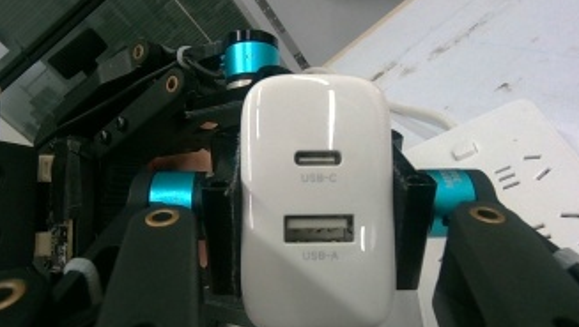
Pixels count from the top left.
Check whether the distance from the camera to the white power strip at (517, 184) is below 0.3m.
yep
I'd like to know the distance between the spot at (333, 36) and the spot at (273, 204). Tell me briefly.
Estimated: 1.854m.
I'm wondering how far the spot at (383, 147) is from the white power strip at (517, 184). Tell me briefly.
approx 0.137m
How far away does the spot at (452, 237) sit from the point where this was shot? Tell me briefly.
Roughly 0.076m.
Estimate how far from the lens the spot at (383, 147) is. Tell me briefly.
Close to 0.088m.
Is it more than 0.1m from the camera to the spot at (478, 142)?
yep
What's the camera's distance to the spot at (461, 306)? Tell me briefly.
About 0.074m from the camera.
